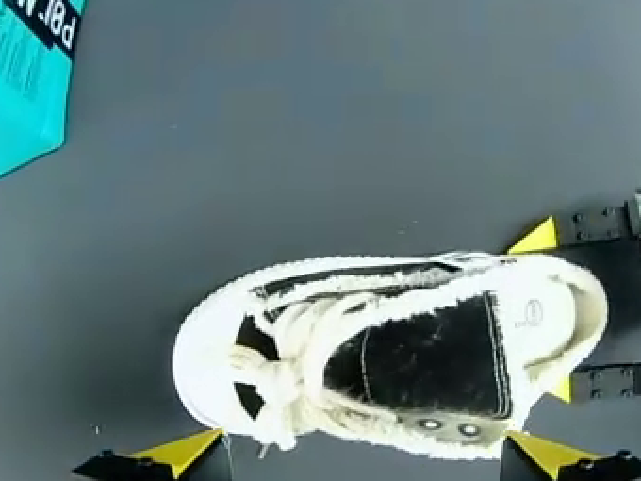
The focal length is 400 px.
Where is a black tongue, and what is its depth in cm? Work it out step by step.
Location: (436, 361)
Edge pixels: (327, 384), (504, 354)
Size in the image = sqrt((504 - 327)**2 + (384 - 354)**2) = 180 px
Actual size ~ 7.7 cm
Distance = focal length * actual size / size in the image = 400 * 7.7 / 180 = 17.1 cm
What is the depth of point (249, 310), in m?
0.197
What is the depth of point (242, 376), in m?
0.192
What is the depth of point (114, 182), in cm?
23.9
